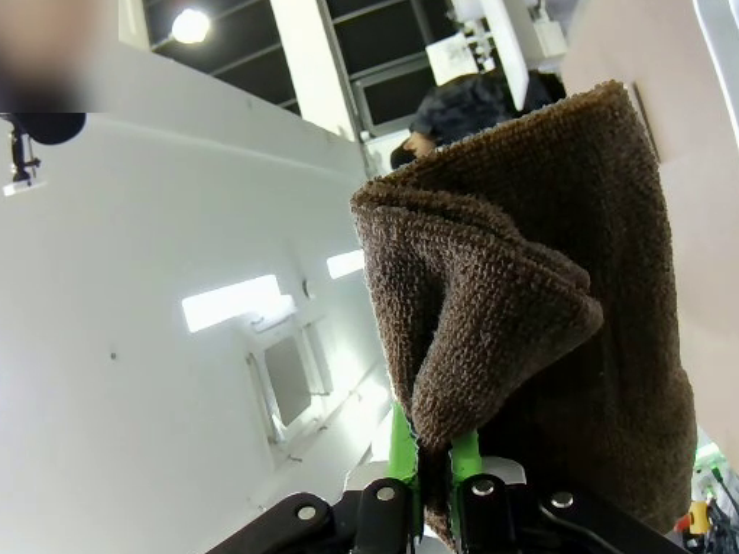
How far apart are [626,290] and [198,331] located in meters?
2.503

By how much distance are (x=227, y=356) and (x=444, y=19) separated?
4.510 m

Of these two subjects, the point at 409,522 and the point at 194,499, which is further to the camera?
the point at 194,499

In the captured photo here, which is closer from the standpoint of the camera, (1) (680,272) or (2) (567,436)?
(2) (567,436)

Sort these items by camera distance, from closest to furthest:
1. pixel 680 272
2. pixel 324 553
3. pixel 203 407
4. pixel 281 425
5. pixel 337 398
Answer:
1. pixel 324 553
2. pixel 680 272
3. pixel 203 407
4. pixel 281 425
5. pixel 337 398

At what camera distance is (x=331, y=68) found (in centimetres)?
530.9

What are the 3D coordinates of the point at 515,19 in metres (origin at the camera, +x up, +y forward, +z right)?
(0.905, 1.672, 0.530)

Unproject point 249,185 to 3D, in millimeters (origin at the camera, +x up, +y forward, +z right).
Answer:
(592, 3317, -772)

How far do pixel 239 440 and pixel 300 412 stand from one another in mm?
673

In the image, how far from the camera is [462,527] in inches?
3.54

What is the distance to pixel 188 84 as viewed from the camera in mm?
2904

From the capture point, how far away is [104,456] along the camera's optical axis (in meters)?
1.702

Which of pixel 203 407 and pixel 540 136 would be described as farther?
pixel 203 407

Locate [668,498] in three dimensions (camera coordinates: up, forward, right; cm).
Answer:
(-6.7, 13.3, 9.2)

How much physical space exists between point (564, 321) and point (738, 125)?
1.032 ft

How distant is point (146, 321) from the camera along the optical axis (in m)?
2.130

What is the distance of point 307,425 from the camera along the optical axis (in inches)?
124.81

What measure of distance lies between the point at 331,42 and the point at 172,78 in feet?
9.981

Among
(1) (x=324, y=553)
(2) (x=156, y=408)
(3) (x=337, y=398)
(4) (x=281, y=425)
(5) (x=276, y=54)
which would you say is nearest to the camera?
(1) (x=324, y=553)

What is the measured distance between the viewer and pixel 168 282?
2338 millimetres

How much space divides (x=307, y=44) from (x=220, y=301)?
12.148 feet

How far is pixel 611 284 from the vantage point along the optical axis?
12.4cm

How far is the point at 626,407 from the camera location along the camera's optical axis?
0.130 meters
